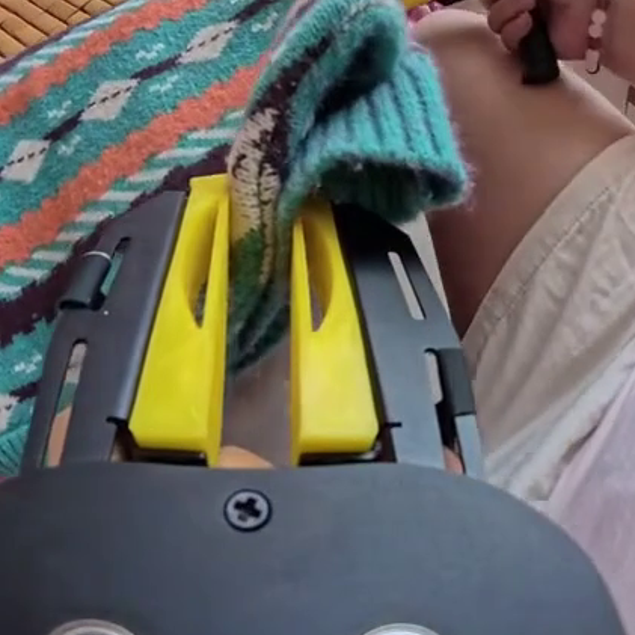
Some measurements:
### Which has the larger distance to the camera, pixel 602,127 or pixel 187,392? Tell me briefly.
Looks like pixel 602,127.

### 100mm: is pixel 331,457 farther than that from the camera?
No

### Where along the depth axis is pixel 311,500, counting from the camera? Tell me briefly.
Maybe 58mm.

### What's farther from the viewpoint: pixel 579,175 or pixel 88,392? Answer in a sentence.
I'd go with pixel 579,175.

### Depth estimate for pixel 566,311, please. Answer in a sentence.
Its depth is about 195mm.

